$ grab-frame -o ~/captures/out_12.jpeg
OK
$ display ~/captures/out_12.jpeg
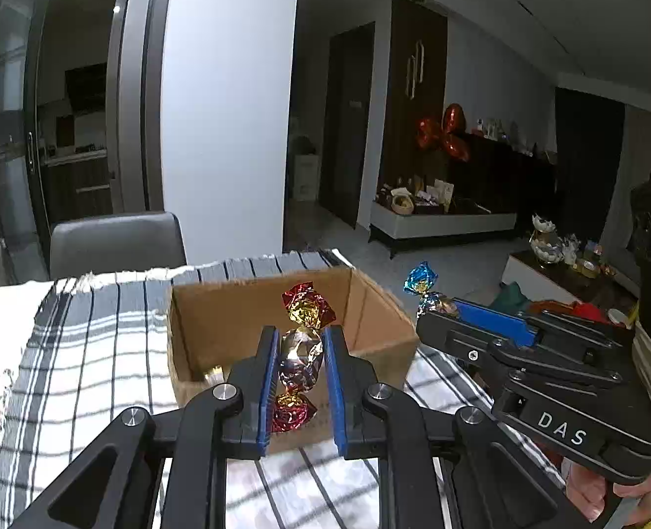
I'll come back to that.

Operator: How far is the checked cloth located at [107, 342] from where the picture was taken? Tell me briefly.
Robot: 38.9 centimetres or so.
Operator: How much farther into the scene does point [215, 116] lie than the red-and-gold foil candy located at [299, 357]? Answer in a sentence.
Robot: The gap is 103.6 centimetres.
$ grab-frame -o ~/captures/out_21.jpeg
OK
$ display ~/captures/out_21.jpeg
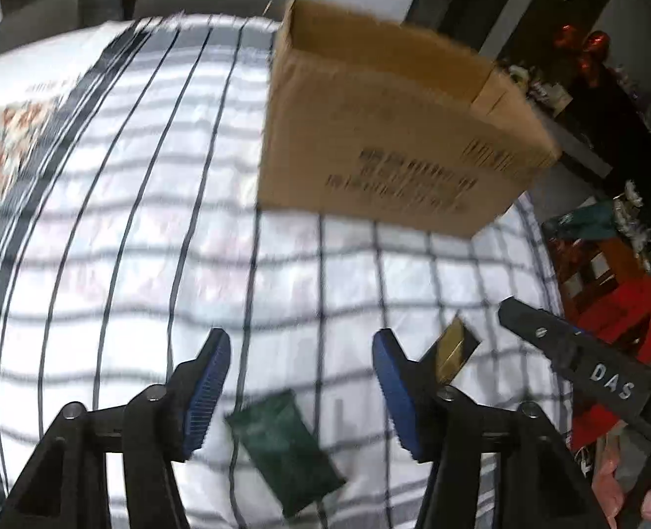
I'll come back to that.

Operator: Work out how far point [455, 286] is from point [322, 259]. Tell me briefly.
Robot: Looks like 13.8 centimetres.
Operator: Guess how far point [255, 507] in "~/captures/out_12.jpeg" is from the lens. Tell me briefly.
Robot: Roughly 22.7 centimetres from the viewpoint.
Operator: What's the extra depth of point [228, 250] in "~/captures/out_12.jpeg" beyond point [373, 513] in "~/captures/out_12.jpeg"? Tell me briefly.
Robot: 124.4 centimetres farther.
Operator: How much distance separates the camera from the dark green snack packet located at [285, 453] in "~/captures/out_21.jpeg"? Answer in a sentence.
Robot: It's roughly 17.7 centimetres from the lens.
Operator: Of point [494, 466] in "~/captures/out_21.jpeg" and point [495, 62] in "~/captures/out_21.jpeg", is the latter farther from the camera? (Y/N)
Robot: Y.
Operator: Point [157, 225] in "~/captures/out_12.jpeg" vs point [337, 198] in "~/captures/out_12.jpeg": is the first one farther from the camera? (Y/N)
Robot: N.
